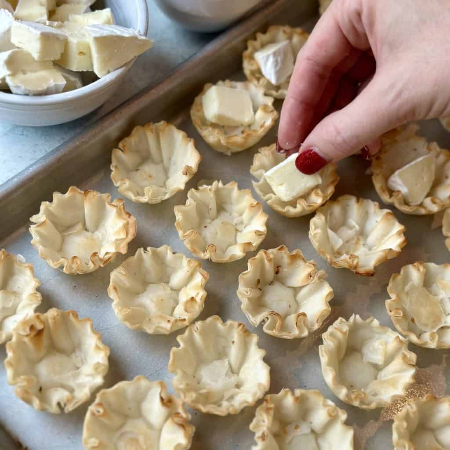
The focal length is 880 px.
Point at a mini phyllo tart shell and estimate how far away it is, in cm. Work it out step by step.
Location: (81, 230)
Edges: (32, 236), (135, 224)
Apparent span = √((135 - 32)² + (236 - 224)²) = 104 px
Actual span ≈ 4.7 cm
Distance = focal length · actual span / apparent span = 880 · 4.7 / 104 = 39.8 cm
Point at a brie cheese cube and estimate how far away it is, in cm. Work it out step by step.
Location: (114, 46)
Edges: (91, 51), (151, 41)
Apparent span = √((151 - 91)² + (51 - 41)²) = 61 px
Actual span ≈ 2.7 cm
Distance = focal length · actual span / apparent span = 880 · 2.7 / 61 = 39.0 cm
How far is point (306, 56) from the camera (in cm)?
41.5
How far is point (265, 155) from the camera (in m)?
0.429
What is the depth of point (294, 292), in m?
0.407
